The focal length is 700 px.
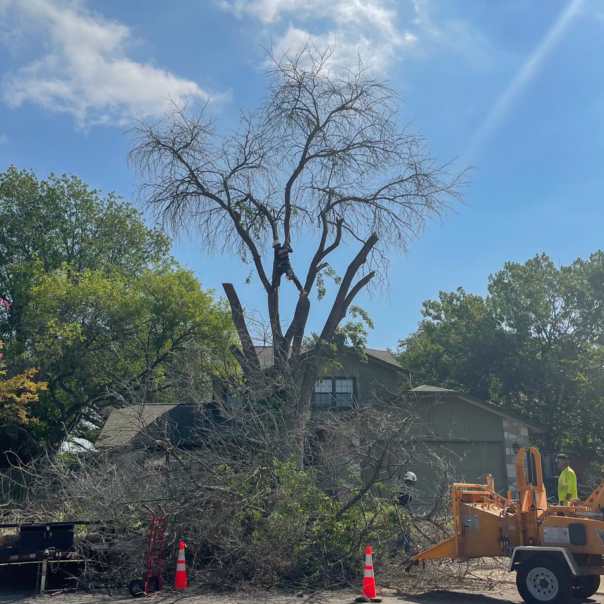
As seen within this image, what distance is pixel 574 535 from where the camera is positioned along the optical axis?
969cm

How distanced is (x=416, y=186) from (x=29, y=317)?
50.4 ft

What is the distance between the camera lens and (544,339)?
3442 cm

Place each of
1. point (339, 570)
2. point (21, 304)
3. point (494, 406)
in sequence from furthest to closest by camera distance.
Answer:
1. point (21, 304)
2. point (494, 406)
3. point (339, 570)

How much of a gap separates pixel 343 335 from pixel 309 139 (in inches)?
197

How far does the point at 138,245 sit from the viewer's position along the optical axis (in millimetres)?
36157

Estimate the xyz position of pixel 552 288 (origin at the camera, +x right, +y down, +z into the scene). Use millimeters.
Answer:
(12638, -692, 35438)

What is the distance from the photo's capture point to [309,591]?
11.1 m

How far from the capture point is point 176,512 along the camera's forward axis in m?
11.6

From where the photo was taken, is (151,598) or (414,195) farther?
(414,195)

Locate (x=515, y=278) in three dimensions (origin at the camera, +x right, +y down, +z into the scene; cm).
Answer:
(1072, -117, 3533)

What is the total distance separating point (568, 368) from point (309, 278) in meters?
18.8

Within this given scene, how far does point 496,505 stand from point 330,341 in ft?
21.8

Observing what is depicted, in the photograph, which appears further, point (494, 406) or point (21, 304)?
point (21, 304)

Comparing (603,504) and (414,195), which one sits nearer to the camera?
(603,504)

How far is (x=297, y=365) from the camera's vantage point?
624 inches

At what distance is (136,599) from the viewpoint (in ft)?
34.1

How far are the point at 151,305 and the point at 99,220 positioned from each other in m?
11.5

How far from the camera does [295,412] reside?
569 inches

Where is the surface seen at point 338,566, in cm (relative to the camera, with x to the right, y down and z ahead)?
(59, 428, 1143)

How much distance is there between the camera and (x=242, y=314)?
54.9ft

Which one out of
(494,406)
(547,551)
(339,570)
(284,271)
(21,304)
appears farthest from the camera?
(21,304)

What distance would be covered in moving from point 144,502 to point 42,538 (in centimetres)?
166
